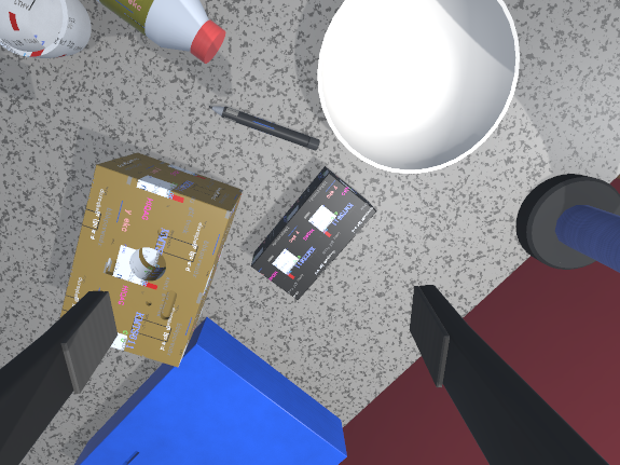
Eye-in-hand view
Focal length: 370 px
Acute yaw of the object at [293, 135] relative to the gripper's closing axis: 20 degrees
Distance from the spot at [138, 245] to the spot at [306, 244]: 14 cm
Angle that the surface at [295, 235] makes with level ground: 0 degrees
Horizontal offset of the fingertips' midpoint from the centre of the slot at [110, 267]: 14 cm
